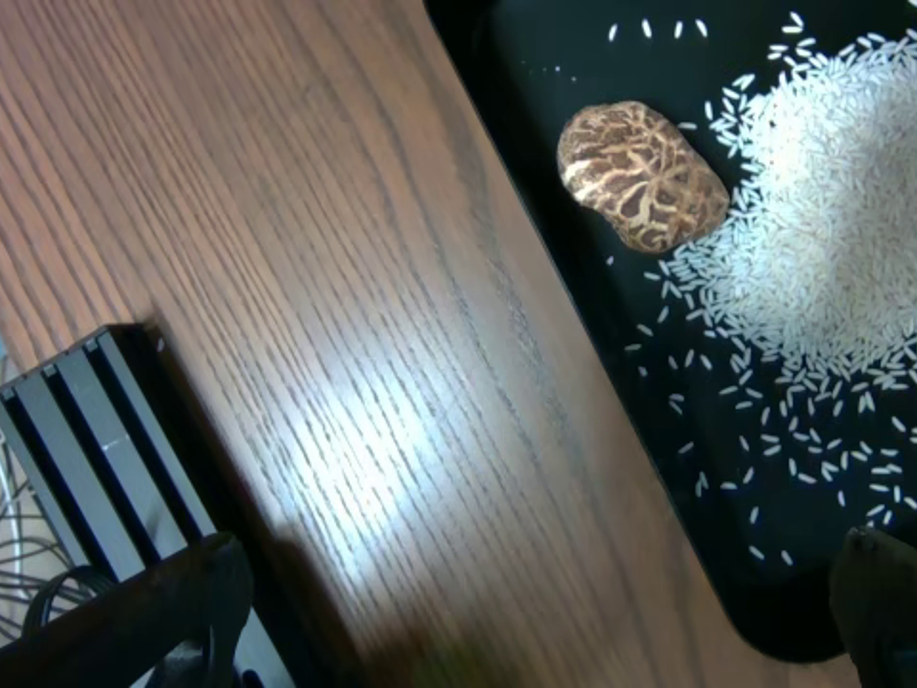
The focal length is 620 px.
In the wrist cam, what up/down offset separates the end effector's pointing axis from the shallow black rectangular tray at pixel (539, 64) (inches)? Digits only. Count up as positive. -> +2.5
how far till the fingertips are even with the shallow black rectangular tray at pixel (539, 64)
(in inches) Digits only. -> 7.5
